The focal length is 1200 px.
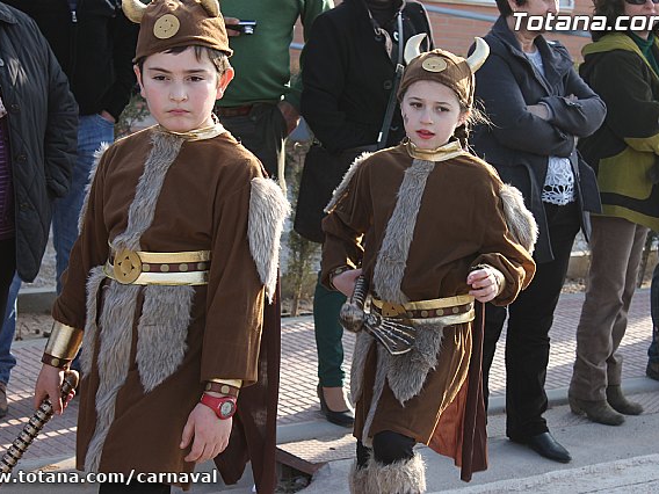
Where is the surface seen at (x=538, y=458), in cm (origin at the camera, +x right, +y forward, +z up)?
(96, 549, -97)

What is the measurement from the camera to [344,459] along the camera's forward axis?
5247mm

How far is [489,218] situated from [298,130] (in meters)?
3.89

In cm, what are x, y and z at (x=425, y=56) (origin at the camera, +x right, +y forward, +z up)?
(33, 412, 66)

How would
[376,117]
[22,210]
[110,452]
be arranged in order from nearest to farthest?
[110,452] < [22,210] < [376,117]

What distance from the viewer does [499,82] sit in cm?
527

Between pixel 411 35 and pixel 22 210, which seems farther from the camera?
pixel 411 35

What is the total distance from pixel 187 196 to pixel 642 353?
494 centimetres

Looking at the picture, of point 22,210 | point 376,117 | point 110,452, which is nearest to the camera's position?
point 110,452

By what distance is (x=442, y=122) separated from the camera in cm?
407

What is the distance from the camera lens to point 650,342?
25.8 ft

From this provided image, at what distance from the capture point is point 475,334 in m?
4.17

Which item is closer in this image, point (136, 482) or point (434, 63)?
point (136, 482)

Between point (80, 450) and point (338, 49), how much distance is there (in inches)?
107

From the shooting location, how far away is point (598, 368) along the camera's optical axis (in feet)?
20.1

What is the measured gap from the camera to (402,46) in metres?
5.64

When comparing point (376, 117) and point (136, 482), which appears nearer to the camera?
point (136, 482)

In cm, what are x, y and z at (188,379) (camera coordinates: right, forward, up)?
(-39, 335, -37)

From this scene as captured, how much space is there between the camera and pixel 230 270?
3279mm

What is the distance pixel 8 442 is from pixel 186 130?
2278 mm

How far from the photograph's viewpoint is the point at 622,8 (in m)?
6.12

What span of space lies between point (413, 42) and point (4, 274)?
1973mm

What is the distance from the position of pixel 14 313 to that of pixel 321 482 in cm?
178
